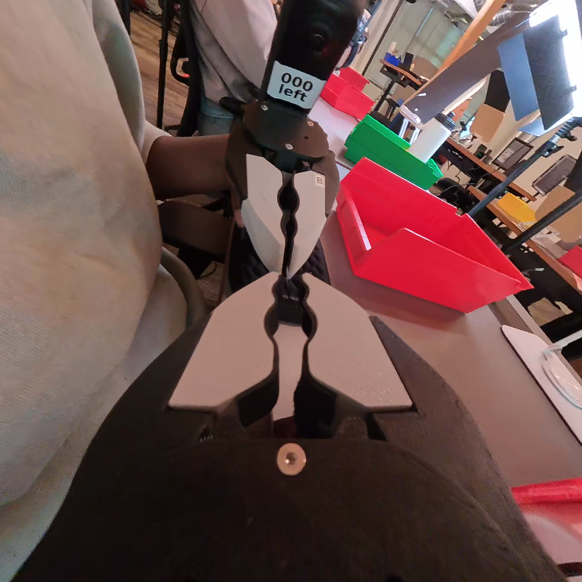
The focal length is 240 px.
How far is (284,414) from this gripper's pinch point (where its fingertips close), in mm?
123

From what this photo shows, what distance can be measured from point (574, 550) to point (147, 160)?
0.51 meters

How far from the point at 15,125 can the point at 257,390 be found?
152 mm

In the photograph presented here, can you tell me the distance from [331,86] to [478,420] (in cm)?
154.5

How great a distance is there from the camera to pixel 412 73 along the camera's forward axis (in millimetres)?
3437

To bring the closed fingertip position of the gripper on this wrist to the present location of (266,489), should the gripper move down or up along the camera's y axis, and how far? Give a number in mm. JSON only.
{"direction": "down", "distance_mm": 45}

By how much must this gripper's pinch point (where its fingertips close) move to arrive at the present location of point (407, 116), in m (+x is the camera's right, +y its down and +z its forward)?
(0.506, -0.747, 0.913)

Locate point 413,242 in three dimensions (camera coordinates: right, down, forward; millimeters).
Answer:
(155, -62, 310)

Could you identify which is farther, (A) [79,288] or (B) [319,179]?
(B) [319,179]

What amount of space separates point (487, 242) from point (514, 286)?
0.386ft

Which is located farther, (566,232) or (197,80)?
(566,232)

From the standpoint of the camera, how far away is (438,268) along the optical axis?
350 millimetres

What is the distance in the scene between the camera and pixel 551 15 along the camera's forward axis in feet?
1.80

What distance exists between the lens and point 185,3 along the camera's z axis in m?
0.68

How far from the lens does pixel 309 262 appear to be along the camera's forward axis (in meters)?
0.31

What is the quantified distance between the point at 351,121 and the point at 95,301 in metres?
1.48

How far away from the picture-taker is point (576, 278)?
1351 mm

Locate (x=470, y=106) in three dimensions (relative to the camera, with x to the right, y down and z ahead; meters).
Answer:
(3.498, -3.598, 4.755)

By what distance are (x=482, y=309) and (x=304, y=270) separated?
441 millimetres

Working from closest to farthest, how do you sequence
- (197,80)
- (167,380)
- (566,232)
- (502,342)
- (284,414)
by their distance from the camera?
(167,380) → (284,414) → (502,342) → (197,80) → (566,232)

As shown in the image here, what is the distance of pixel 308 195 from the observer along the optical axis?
0.18 meters

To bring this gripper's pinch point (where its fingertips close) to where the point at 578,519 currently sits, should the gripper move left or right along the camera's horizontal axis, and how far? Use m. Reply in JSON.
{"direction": "right", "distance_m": 0.214}

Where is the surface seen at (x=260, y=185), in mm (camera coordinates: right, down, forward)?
(-21, -73, 169)

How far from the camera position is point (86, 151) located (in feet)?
0.46

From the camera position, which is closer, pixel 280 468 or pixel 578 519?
pixel 280 468

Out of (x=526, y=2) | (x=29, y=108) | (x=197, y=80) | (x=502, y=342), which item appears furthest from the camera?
(x=526, y=2)

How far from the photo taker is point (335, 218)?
1.531 feet
